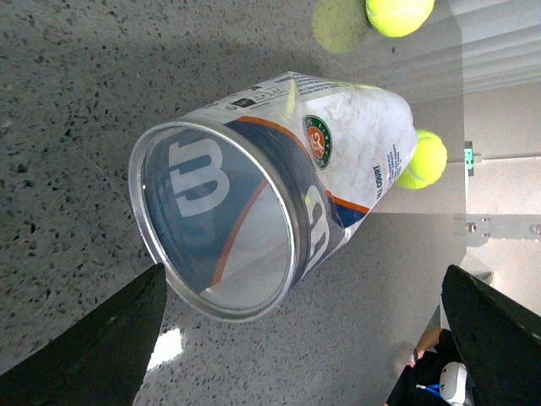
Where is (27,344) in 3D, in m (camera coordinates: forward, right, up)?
(0.108, -0.078, -0.044)

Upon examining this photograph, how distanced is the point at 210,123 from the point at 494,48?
122.6cm

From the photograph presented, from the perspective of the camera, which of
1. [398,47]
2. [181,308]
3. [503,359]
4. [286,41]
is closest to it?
[503,359]

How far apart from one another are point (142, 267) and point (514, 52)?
1293mm

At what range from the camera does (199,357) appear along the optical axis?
16.8cm

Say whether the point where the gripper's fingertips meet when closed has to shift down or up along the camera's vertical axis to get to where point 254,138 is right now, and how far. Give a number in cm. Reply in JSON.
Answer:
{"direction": "up", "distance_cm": 4.3}

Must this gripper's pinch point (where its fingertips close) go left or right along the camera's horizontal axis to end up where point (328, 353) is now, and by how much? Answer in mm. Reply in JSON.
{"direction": "right", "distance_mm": 40}

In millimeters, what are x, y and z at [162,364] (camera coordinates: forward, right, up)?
(151, -48, -71)

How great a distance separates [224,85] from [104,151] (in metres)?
0.079

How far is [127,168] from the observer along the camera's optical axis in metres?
0.136

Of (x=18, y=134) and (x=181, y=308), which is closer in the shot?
(x=18, y=134)

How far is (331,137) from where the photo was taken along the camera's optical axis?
0.157 metres

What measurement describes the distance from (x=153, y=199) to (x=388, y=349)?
38.3 centimetres

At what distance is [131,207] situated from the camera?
0.450 ft

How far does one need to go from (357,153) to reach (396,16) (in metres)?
0.231

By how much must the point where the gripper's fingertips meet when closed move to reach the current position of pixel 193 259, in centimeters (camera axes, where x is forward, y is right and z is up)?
(4.6, -4.3, -0.1)

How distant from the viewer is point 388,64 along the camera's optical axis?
0.416 metres

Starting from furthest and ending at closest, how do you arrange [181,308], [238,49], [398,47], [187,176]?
1. [398,47]
2. [238,49]
3. [181,308]
4. [187,176]

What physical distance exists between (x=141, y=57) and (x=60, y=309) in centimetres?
10.3

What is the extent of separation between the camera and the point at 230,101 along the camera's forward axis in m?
0.126

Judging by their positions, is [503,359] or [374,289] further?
[374,289]

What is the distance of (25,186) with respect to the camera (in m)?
0.108

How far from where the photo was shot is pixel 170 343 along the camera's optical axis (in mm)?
155

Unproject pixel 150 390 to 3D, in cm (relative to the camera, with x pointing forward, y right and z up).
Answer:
(14.5, -5.2, -7.9)

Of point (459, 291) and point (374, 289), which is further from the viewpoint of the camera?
point (374, 289)

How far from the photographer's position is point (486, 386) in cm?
8.2

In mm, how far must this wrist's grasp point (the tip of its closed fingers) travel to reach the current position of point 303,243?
14
